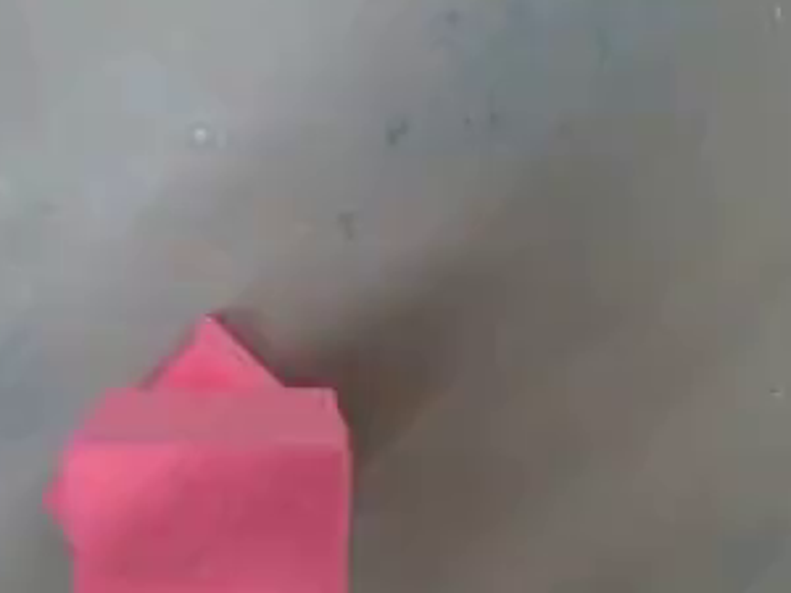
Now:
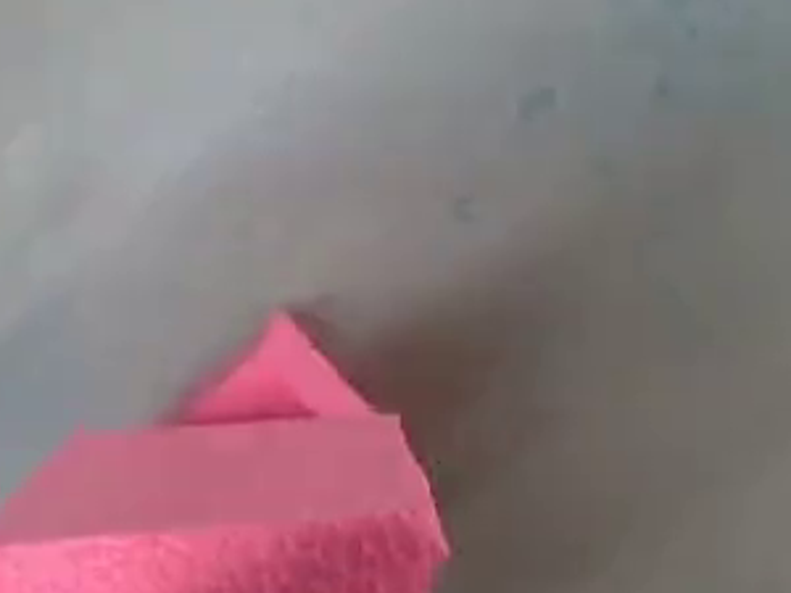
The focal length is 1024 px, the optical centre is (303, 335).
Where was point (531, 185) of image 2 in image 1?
[401, 206]
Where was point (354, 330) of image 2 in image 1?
[273, 336]
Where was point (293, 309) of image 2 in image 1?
[218, 314]
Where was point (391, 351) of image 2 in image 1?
[299, 345]
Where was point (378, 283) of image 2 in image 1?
[285, 291]
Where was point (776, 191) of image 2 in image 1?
[593, 200]
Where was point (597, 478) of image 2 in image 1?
[471, 437]
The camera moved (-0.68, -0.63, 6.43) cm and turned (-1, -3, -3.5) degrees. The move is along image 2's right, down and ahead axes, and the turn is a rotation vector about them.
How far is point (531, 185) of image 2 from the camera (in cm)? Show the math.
In image 1: (401, 206)
Lens distortion: small
Without the rotation = (401, 206) rotated by (1, 3, 3.5) degrees = (464, 195)
Disparity in x = 464 - 531 = -67 px
Pixels from centre = 464 - 303 = 161 px
Depth = (focal length * move right - pixels from centre * move ahead) / disparity = (1024 * (-0.68) - 161 * 6.43) / (-67) = (-696.32 - 1035.23) / (-67) = -1731.55 / (-67) = 25.8 cm
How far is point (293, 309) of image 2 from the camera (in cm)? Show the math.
In image 1: (218, 314)
Lens distortion: small
Without the rotation = (218, 314) rotated by (1, 3, 3.5) degrees = (274, 293)
Disparity in x = 274 - 293 = -19 px
Pixels from centre = 274 - 303 = -29 px
Depth = (focal length * move right - pixels from centre * move ahead) / disparity = (1024 * (-0.68) - (-29) * 6.43) / (-19) = (-696.32 - (-186.47)) / (-19) = -509.85 / (-19) = 26.8 cm
